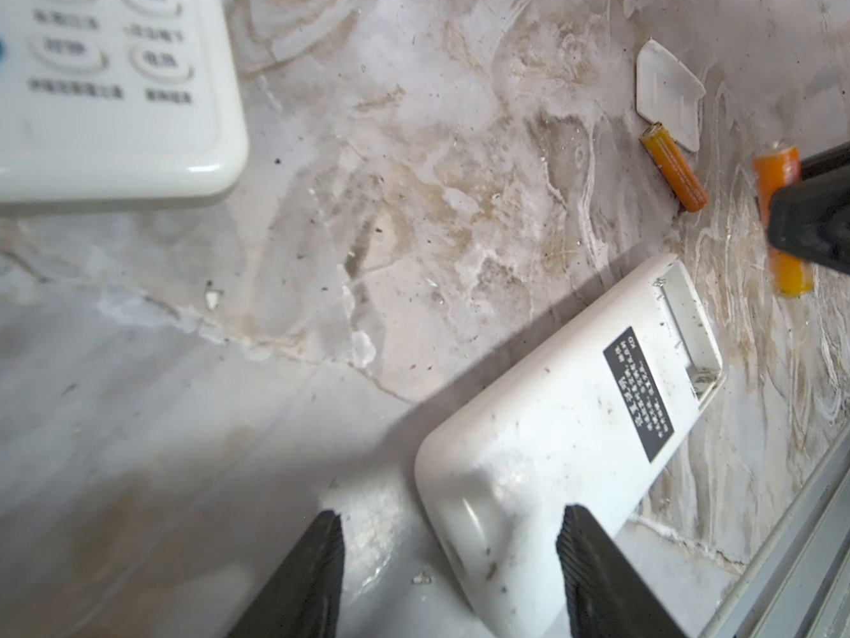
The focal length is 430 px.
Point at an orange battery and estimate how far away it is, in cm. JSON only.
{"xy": [657, 140], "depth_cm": 19.1}
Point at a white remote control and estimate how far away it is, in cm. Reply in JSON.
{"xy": [40, 62], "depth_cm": 6.7}
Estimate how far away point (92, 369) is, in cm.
8.1
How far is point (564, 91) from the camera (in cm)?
17.3
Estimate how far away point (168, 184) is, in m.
0.08
